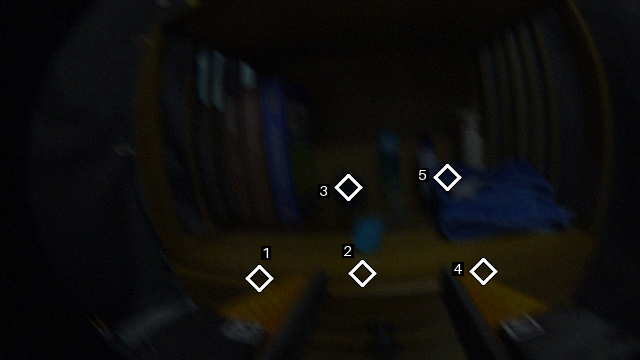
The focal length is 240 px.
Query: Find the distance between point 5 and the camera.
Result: 30.7 centimetres
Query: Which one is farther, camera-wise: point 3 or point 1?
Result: Point 3
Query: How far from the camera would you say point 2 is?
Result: 23.0 centimetres
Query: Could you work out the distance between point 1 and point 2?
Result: 11.2 centimetres
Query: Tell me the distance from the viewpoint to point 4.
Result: 18.4 centimetres
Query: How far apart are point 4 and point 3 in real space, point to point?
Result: 29.5 centimetres
